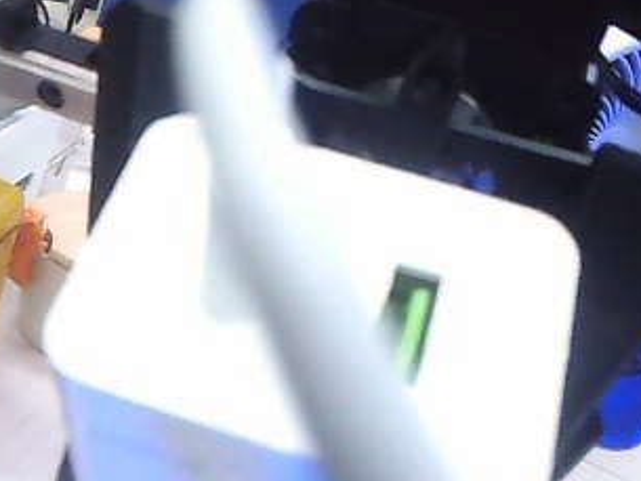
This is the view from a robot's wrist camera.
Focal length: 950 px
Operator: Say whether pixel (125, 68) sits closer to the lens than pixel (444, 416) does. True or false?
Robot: False
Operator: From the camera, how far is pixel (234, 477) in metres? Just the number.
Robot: 0.086
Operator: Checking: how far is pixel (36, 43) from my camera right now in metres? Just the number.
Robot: 0.184
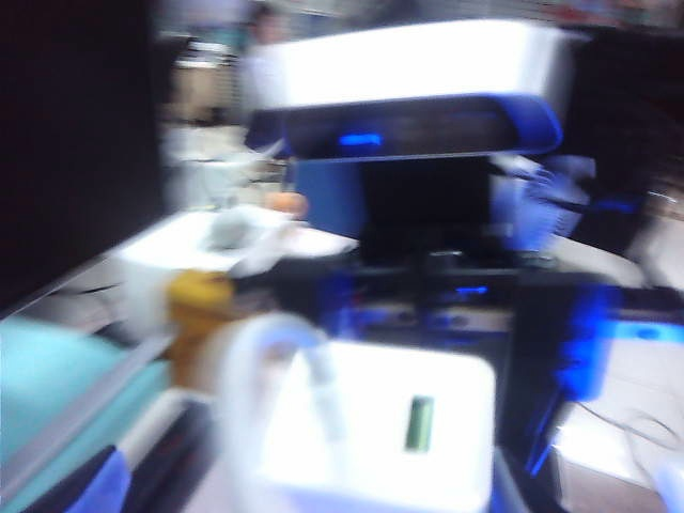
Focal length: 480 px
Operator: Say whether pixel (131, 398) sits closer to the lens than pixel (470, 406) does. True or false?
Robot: False
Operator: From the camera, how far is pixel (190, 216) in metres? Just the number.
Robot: 0.673
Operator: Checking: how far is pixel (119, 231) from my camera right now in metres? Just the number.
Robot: 0.430
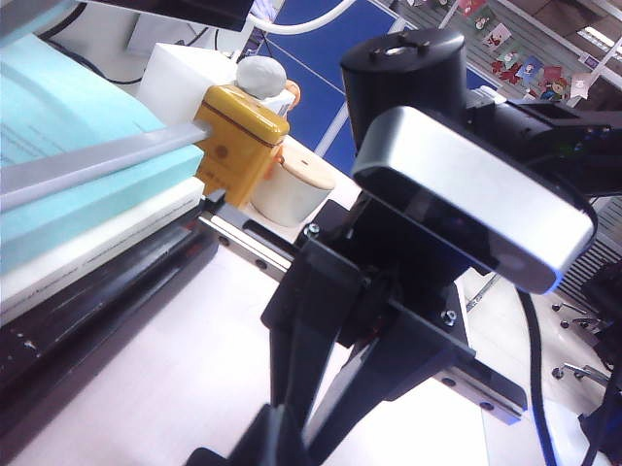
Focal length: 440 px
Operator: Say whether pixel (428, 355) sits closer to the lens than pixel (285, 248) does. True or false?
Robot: True
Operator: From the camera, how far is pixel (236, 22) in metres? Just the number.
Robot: 0.455
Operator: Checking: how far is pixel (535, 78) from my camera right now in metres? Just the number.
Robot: 4.120
